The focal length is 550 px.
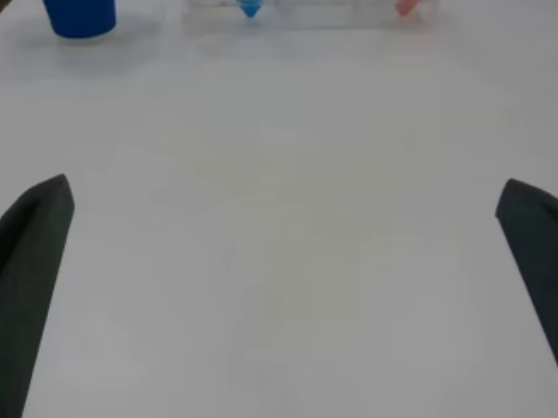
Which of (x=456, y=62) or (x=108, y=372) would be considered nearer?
(x=108, y=372)

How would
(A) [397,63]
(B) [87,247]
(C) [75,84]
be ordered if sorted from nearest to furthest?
(B) [87,247] → (C) [75,84] → (A) [397,63]

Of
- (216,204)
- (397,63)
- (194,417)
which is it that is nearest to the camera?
(194,417)

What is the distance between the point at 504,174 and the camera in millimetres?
367

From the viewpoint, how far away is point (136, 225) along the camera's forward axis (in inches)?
12.57

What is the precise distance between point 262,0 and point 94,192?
0.902 feet

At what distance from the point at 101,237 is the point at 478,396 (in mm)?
212

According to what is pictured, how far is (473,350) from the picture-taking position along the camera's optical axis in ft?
0.86

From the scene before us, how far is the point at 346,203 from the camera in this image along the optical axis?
1.118ft

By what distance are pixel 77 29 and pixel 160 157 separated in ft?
0.65

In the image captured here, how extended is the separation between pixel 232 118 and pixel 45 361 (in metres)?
0.22

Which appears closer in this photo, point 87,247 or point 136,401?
point 136,401

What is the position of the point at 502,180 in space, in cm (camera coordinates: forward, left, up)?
(36.3, -14.3, 1.8)

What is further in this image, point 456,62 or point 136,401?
point 456,62

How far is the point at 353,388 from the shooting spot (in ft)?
0.81

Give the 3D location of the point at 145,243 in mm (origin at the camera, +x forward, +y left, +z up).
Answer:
(307, 76, -20)

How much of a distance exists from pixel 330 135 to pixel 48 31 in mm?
303

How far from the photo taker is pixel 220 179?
0.35 metres

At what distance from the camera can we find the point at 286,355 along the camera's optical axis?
25.7 centimetres

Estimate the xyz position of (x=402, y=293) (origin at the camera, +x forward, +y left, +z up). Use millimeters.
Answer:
(289, -63, -44)

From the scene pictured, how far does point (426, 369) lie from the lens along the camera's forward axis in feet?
0.84

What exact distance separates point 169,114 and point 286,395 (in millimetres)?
242

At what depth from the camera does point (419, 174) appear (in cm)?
36.4
